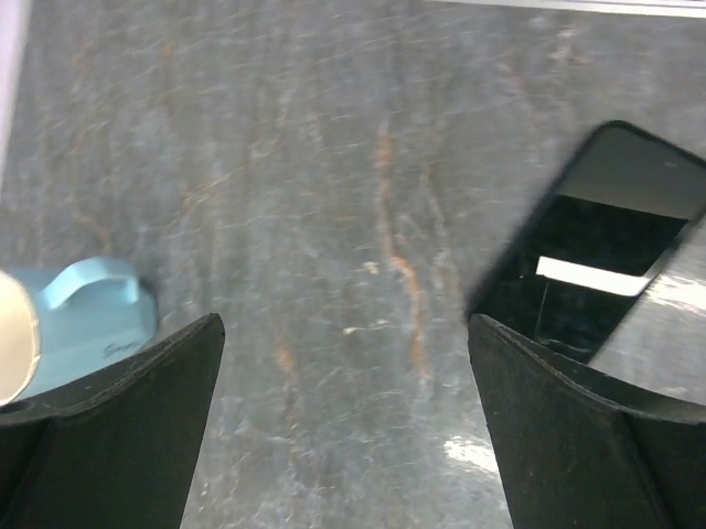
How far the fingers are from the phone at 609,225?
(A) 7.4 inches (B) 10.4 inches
(A)
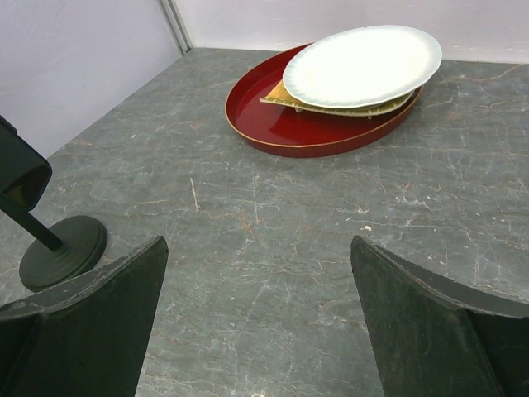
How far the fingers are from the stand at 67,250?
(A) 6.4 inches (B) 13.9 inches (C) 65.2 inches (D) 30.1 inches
(B)
